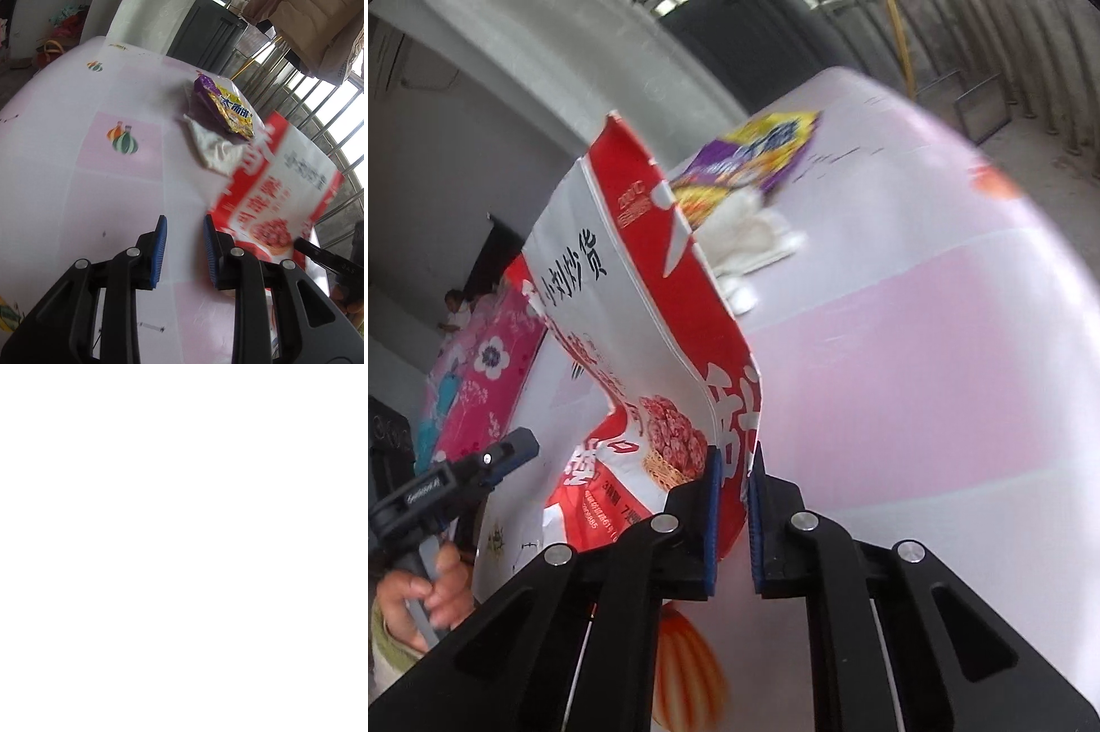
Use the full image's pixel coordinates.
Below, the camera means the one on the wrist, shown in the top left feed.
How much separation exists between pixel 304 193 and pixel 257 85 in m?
1.686

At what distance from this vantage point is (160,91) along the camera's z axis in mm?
306

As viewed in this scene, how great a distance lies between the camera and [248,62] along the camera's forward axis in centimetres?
108.0

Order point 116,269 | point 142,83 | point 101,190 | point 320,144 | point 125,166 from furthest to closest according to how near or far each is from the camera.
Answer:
point 320,144 → point 142,83 → point 125,166 → point 101,190 → point 116,269

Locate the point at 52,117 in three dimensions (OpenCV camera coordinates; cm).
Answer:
(-16.7, -8.2, 16.2)

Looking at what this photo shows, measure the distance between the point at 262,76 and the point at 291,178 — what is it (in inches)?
67.84

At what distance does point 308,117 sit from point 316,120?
6.6cm

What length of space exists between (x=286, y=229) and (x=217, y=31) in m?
0.987

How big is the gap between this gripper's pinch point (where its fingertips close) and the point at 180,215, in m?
0.044

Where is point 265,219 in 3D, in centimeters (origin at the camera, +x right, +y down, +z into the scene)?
(10.3, 4.6, 19.1)

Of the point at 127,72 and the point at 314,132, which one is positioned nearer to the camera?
the point at 127,72

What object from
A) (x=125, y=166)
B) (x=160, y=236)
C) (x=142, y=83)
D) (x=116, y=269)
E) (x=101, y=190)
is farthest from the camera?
(x=142, y=83)

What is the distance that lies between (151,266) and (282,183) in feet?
0.536

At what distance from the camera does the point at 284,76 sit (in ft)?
3.625

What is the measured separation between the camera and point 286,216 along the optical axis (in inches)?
7.43

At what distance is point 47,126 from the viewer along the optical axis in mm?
152

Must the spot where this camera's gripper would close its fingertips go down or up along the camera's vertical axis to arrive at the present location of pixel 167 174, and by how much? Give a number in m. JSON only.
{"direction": "up", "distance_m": 0.041}

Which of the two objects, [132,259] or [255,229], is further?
[255,229]

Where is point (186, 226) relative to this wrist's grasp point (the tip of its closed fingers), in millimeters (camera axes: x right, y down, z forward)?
(2, 13, 41)

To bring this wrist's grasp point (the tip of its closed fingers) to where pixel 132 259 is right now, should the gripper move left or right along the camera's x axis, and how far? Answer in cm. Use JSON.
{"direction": "left", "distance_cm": 2.6}

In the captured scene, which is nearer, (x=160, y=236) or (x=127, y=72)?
(x=160, y=236)

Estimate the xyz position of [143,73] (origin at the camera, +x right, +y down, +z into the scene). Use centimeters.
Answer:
(-8.8, -24.2, 32.3)

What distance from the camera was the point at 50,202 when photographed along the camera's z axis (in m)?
0.120

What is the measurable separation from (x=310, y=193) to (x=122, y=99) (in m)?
0.303

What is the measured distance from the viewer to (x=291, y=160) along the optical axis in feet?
0.513

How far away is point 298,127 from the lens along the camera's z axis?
962 millimetres

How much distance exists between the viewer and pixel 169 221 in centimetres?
16.6
